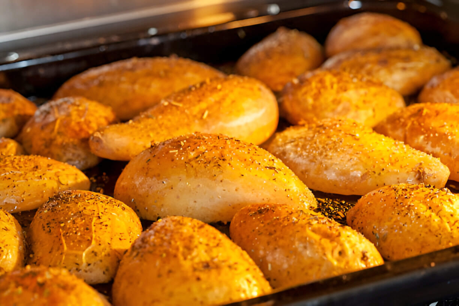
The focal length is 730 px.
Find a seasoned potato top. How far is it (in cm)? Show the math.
Position in the image: (196, 115)
Edges: (90, 142), (274, 98)
Span in the image = sqrt((274 - 90)^2 + (142 - 98)^2) = 189 px
Real span ≈ 9.9 cm
Depth = focal length * real span / span in the image = 730 * 9.9 / 189 = 38.2 cm
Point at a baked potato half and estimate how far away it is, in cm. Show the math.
Position in the image: (206, 180)
Edges: (117, 181), (310, 191)
Span in the image = sqrt((310 - 117)^2 + (191 - 181)^2) = 193 px
Real span ≈ 8.6 cm
Depth = focal length * real span / span in the image = 730 * 8.6 / 193 = 32.5 cm
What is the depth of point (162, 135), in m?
0.368
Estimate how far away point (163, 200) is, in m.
0.326
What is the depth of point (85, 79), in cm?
44.1
